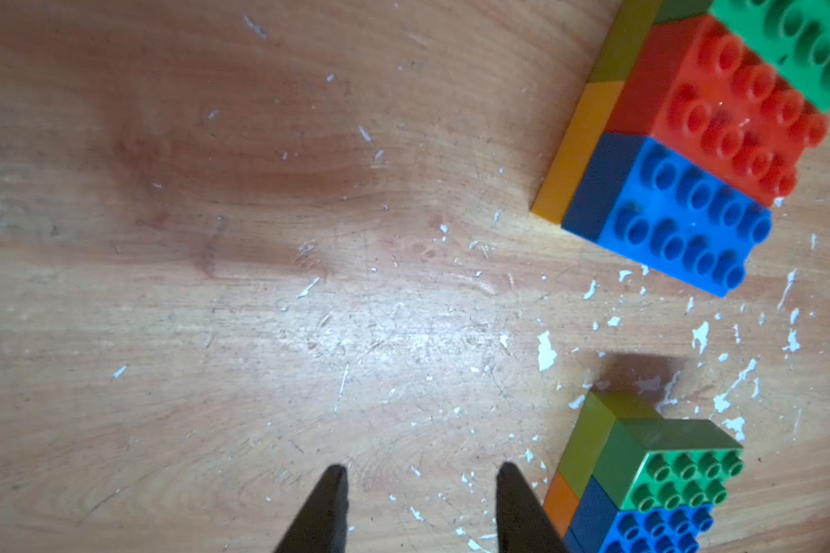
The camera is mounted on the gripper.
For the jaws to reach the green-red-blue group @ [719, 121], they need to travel 8.9 centimeters to the right, 7.3 centimeters up and 5.8 centimeters forward.
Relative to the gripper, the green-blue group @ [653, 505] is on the right.
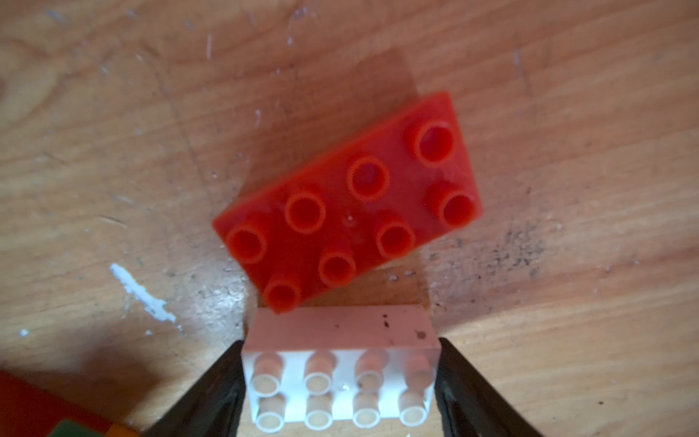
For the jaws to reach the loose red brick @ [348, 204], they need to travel 0.1 centimeters to the right, 6.3 centimeters up and 0.8 centimeters back.
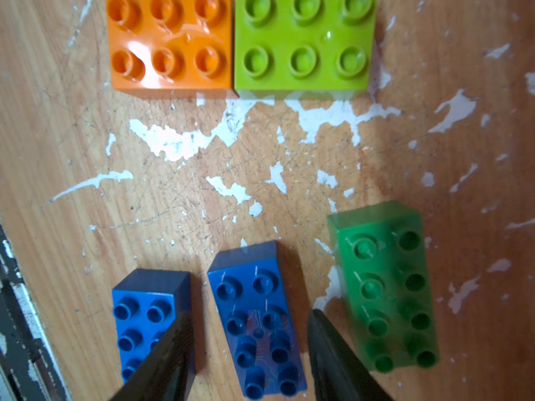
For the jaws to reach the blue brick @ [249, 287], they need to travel 0.2 centimeters to the left, 1.0 centimeters up and 0.9 centimeters forward.
